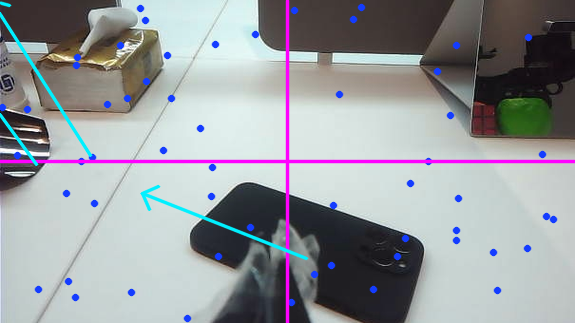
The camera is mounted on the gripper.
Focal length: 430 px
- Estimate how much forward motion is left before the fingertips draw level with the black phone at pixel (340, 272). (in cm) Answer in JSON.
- {"estimate_cm": 13.5}
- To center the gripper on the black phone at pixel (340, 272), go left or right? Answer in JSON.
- {"estimate": "right"}
